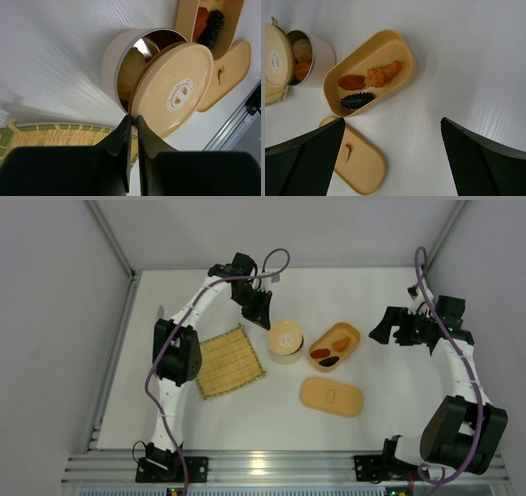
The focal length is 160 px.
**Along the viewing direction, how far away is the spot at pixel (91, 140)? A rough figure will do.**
~10 inches

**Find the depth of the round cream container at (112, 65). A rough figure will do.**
~7 inches

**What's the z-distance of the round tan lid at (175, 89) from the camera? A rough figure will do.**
~6 inches

